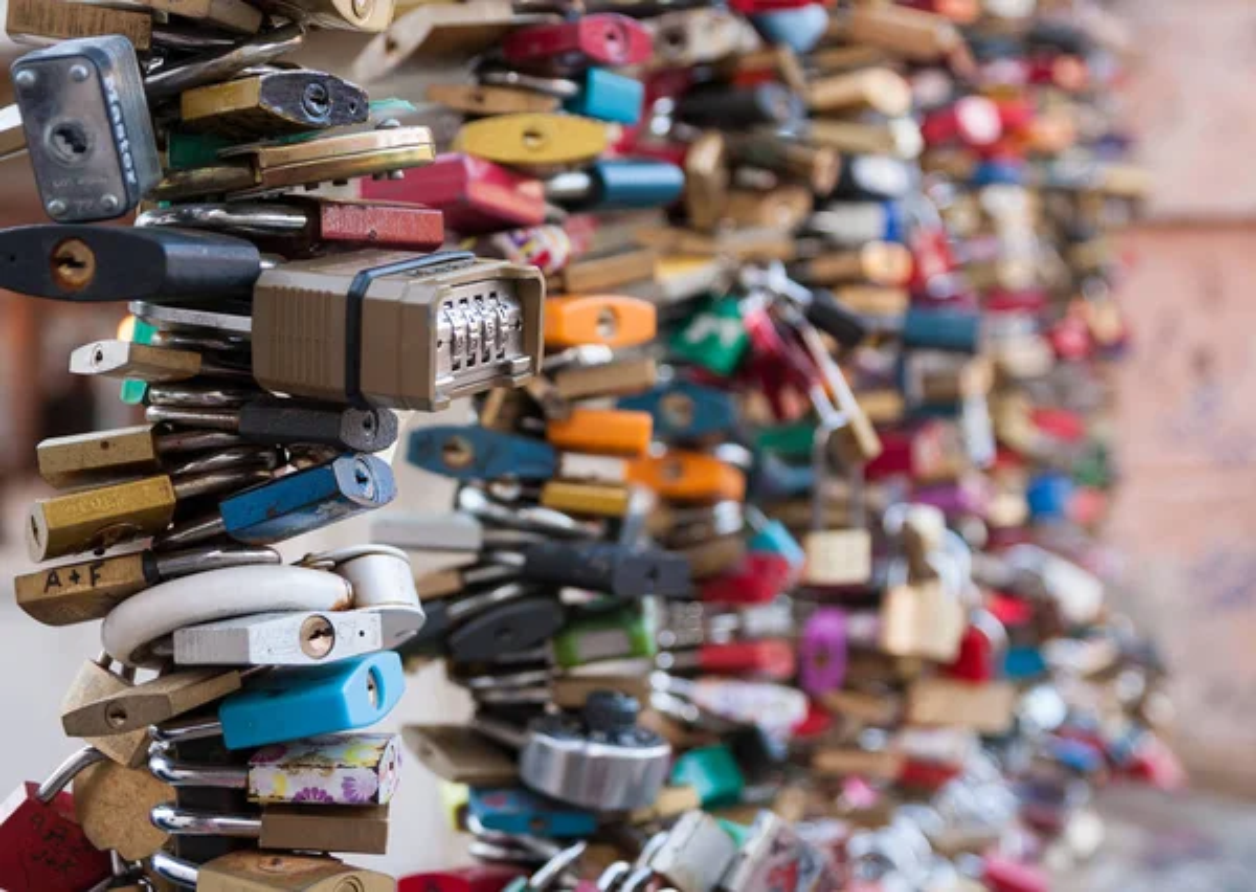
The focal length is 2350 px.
Query: the orange padlock near (689, 478) or the padlock near (375, 323) nearer to camera
Result: the padlock
Query: which one is more distant the red padlock near (467, 193) or the blue padlock near (312, 700)
Result: Looks like the red padlock.
Query: Which of the green padlock near (606, 639) and the silver padlock near (281, 639) is the camera farther from?
Result: The farther one is the green padlock.
